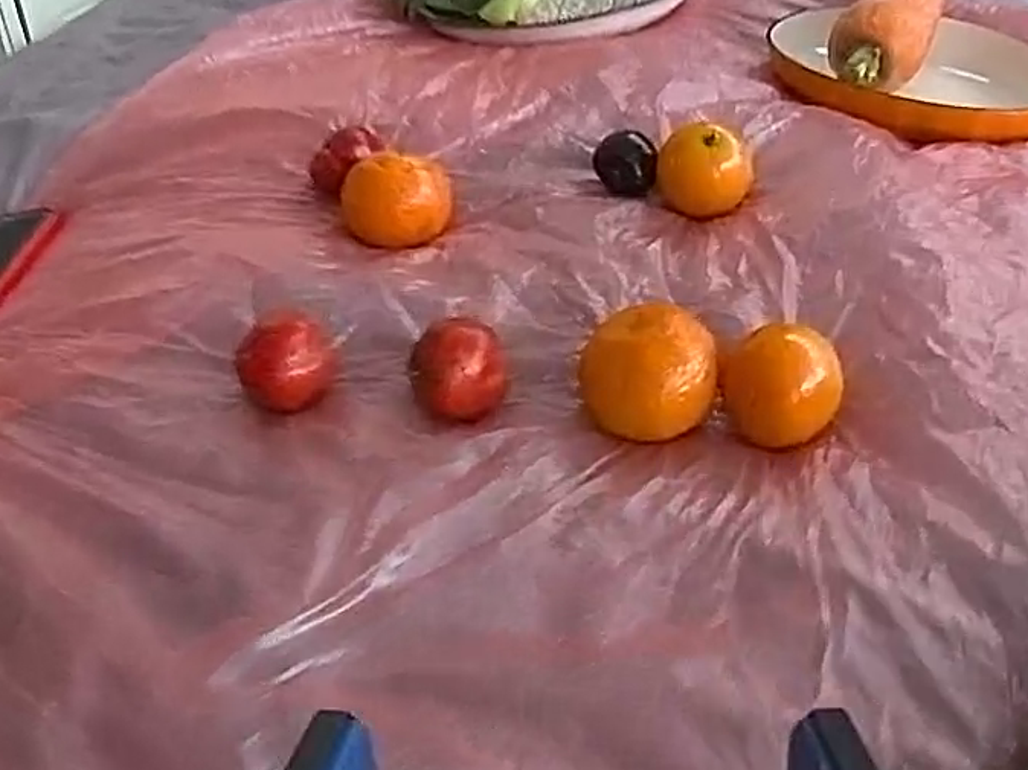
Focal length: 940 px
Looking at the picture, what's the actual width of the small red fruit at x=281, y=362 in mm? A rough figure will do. 33 millimetres.
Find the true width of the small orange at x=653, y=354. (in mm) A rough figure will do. 42 millimetres.
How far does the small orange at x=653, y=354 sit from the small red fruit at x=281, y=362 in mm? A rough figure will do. 120 millimetres.
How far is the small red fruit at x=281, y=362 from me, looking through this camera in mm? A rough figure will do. 294 millimetres.
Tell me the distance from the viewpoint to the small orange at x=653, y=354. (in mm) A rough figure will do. 279 millimetres.
